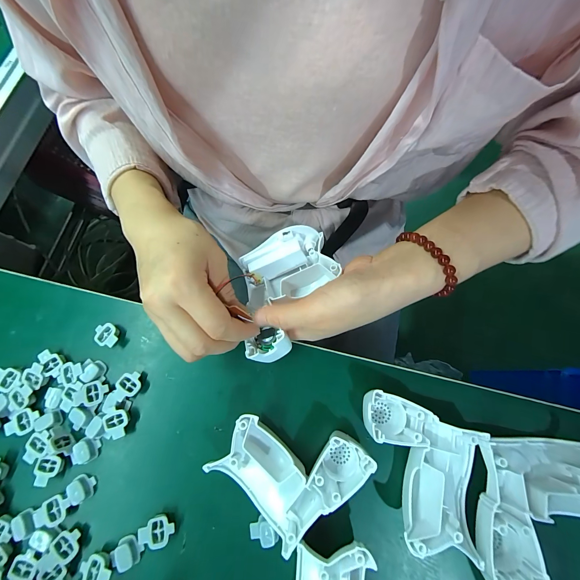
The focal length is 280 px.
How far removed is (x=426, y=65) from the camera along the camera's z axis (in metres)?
0.152

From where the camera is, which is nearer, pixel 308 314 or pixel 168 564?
pixel 308 314

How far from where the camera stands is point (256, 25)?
0.510 feet

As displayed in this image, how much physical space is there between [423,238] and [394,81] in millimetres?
105

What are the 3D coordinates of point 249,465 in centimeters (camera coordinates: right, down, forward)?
(-3.4, 14.9, 23.6)

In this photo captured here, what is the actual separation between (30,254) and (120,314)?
1263 millimetres

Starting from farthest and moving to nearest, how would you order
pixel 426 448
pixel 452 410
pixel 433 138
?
pixel 452 410, pixel 426 448, pixel 433 138

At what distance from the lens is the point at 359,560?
19.8 centimetres

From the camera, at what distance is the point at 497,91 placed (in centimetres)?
15.1

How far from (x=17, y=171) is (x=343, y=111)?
0.522m

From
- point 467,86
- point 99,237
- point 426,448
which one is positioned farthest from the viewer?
point 99,237

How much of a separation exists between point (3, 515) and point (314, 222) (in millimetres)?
410

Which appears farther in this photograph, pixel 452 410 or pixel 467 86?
pixel 452 410

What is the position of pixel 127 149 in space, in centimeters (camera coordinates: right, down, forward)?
(-15.8, -13.7, 26.9)

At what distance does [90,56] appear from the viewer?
174 mm

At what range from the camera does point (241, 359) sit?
270 millimetres

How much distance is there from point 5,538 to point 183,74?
0.391 meters

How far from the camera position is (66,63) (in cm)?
24.4

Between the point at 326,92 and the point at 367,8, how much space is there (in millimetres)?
42

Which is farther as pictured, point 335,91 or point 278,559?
point 278,559

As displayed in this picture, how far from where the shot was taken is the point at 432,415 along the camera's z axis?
0.730ft

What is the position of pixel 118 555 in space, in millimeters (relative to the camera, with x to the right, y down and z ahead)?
(-140, 217, 226)

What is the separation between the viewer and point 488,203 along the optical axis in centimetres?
21.2
